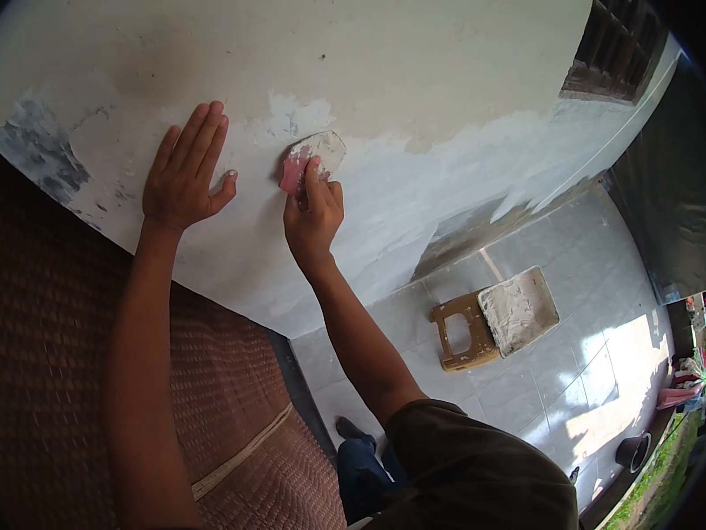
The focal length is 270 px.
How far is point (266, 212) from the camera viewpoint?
417 millimetres

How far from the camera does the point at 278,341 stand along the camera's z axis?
1.418 metres

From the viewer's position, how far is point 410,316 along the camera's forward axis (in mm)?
1435

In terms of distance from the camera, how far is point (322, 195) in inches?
13.48

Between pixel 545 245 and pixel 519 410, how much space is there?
1.150m

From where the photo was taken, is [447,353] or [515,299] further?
[447,353]

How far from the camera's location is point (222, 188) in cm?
29.8

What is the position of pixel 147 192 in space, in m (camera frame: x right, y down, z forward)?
(-0.240, -0.088, 0.244)

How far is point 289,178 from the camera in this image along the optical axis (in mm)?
334

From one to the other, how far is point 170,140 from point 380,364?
0.379 meters

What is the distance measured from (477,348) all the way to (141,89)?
1188mm

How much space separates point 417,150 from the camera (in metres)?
0.442

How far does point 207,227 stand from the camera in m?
0.376

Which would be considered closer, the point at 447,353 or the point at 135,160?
the point at 135,160

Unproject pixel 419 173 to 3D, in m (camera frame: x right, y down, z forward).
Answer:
(0.136, -0.184, 0.513)

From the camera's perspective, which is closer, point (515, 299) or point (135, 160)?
point (135, 160)

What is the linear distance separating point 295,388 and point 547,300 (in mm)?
1305

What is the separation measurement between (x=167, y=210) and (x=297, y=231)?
174 mm

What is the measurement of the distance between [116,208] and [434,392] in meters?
1.462

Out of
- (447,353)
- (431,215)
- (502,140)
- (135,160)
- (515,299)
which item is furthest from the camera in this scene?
(447,353)

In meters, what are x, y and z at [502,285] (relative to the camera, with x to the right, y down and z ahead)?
(0.618, 0.078, 0.990)

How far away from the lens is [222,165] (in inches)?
11.38

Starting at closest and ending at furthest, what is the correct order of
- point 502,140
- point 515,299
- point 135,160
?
point 135,160 → point 502,140 → point 515,299
